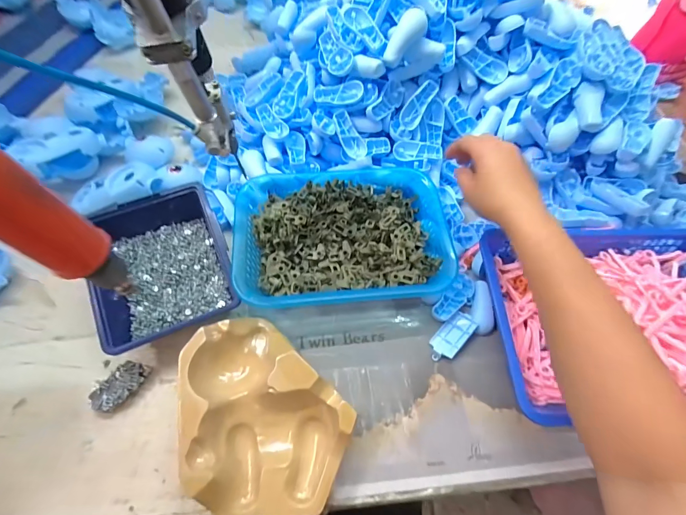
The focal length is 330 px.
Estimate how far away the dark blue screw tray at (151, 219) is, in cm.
38.9
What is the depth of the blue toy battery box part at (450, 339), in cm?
39.7
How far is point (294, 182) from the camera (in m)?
0.399
